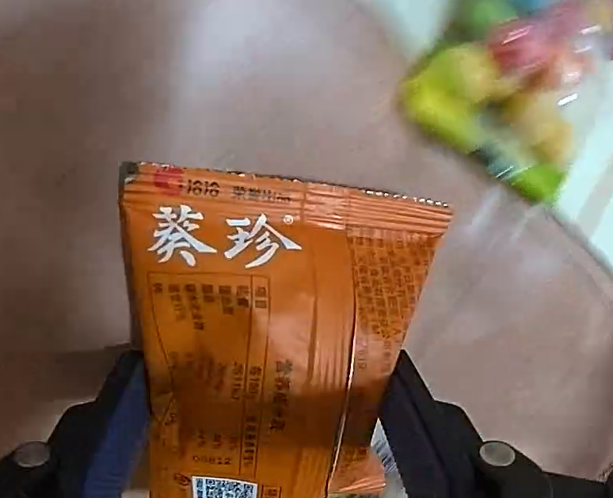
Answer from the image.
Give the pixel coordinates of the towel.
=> No towel visible
Camera distance of the spot at pixel <302, 412>? Report lengths in cm. Digits only.
=> 10.8
Can you see an orange snack packet?
=> Yep
